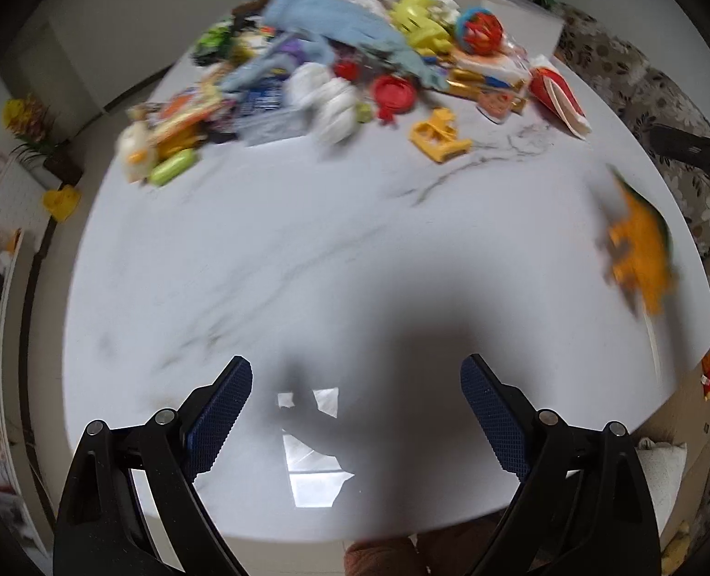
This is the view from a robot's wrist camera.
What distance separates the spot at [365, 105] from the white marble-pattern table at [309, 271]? 16 centimeters
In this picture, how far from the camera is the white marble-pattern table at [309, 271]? 17 centimeters
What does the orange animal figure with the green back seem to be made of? It seems to be made of plastic or rubber.
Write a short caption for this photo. Gripper above a cluttered tabletop
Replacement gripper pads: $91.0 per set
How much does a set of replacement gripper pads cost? $91.0 per set
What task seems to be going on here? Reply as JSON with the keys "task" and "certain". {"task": "picking up or moving objects on a table with a gripper", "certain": false}
